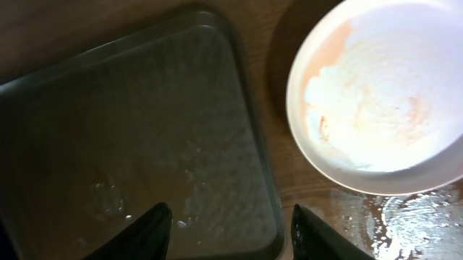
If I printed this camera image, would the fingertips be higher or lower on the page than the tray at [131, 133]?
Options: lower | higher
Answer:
lower
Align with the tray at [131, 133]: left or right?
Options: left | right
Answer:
left
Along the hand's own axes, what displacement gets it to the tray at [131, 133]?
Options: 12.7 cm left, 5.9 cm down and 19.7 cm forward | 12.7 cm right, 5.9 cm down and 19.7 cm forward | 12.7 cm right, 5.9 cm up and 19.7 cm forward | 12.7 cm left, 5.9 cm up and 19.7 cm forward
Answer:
12.7 cm left, 5.9 cm down and 19.7 cm forward
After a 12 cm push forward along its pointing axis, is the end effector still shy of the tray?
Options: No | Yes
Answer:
Yes
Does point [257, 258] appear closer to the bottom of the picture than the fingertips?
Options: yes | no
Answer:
yes
